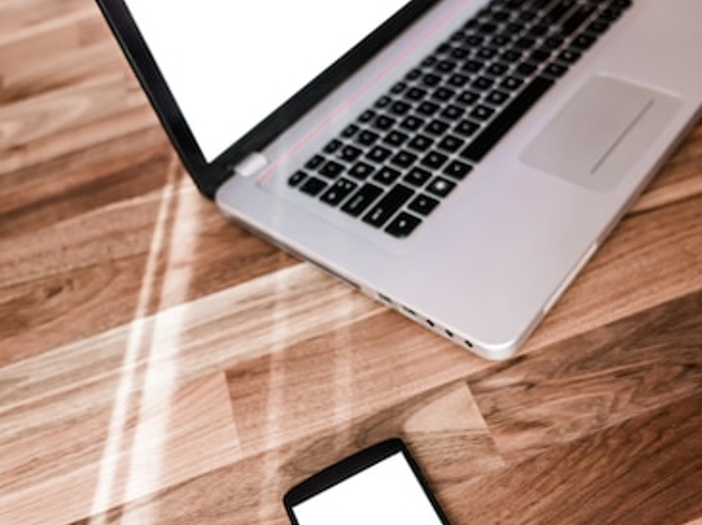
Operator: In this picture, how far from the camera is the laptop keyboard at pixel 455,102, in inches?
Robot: about 29 inches
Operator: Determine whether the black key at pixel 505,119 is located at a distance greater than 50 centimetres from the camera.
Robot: yes
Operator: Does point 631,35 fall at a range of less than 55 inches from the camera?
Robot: yes
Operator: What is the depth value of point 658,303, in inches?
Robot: about 26 inches
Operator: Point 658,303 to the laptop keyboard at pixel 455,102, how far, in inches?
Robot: about 7 inches
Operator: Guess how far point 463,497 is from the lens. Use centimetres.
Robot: about 60 centimetres
